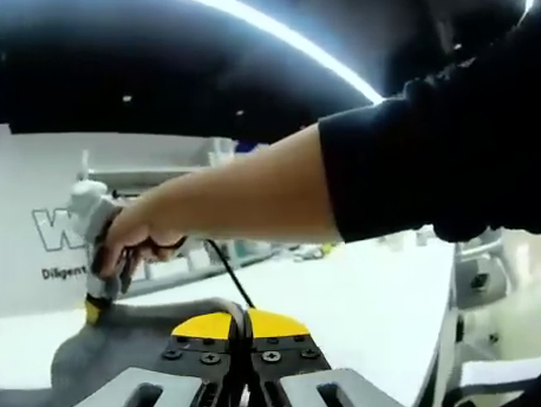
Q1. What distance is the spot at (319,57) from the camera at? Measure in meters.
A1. 2.39

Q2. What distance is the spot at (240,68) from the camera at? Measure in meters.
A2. 2.67

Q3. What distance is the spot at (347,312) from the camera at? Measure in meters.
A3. 0.41

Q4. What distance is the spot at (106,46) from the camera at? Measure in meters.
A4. 1.61

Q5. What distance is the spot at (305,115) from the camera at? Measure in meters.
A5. 4.25

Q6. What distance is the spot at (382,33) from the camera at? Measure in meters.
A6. 2.62

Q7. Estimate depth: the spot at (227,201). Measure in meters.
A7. 0.21

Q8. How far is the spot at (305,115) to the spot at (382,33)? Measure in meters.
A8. 2.04

